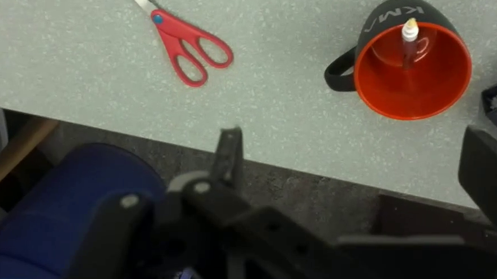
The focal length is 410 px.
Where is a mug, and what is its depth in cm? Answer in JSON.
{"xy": [413, 92], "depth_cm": 37.4}
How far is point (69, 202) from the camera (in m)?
1.374
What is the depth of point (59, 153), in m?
1.764
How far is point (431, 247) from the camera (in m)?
0.095
